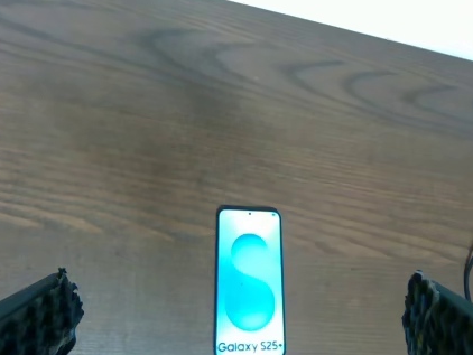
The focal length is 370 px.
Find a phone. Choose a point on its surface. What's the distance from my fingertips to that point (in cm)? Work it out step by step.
Where the fingertips would meet: at (242, 299), depth ≈ 9.5 cm
Phone: at (249, 330), depth ≈ 38.1 cm
Forward = object depth - fingertip depth = 38.1 - 9.5 = 28.6 cm
Right of the fingertips ≈ 0.4 cm
Down from the fingertips ≈ 13.5 cm
Total distance = sqrt(forward^2 + right^2 + down^2) = sqrt(28.6^2 + 0.4^2 + 13.5^2) = 31.6 cm
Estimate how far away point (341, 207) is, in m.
0.466
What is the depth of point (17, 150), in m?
0.388
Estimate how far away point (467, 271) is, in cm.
48.3
